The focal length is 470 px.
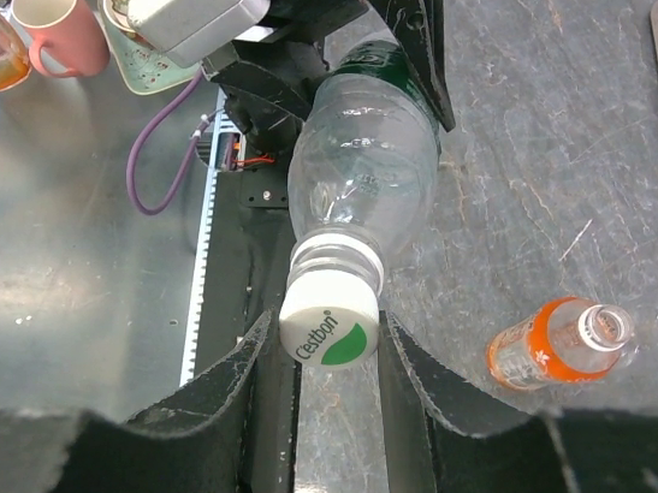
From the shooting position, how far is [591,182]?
561mm

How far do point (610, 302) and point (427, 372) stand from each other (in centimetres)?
51.0

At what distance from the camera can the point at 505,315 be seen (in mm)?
516

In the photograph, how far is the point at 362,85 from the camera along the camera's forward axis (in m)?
0.212

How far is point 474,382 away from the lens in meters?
0.495

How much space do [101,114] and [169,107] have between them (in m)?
0.221

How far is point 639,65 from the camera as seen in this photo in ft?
2.006

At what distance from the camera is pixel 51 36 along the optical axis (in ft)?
1.895

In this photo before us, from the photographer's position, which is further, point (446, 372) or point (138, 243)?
point (138, 243)

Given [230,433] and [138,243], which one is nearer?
[230,433]

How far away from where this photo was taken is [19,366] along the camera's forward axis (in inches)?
21.22

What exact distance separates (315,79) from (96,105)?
0.511 metres

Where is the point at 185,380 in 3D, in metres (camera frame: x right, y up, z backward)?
(-0.158, -0.149, -0.519)

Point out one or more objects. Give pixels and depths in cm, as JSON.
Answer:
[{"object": "white bottle cap", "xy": [329, 321], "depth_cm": 13.0}, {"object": "pink mug", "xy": [57, 18], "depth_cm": 61.6}, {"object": "orange bottle", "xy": [551, 344], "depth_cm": 33.3}]

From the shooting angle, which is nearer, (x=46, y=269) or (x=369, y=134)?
(x=369, y=134)

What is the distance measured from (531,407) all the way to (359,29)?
533 millimetres

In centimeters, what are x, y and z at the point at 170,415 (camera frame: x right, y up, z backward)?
(-2.5, -2.7, -7.4)

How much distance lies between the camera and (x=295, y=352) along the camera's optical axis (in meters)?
0.137
